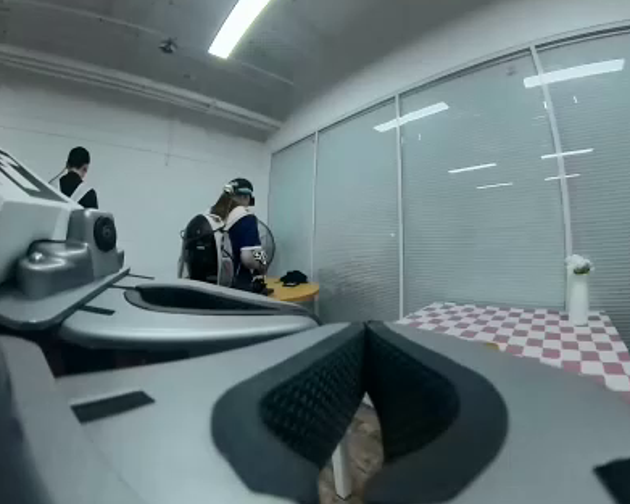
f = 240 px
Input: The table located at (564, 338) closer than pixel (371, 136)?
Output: yes
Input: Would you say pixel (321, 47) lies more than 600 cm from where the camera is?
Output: no
